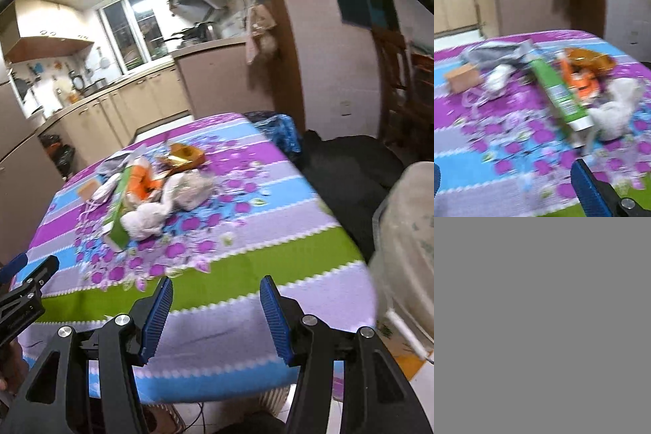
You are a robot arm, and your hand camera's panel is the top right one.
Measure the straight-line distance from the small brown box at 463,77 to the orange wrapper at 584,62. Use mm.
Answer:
About 193 mm
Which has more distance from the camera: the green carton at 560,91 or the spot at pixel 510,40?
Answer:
The spot at pixel 510,40
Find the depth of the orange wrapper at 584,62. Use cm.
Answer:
About 31.0 cm
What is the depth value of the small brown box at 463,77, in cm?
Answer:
About 28.1 cm
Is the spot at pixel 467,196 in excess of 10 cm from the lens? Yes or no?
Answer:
Yes
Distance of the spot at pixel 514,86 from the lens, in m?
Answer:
About 0.308 m
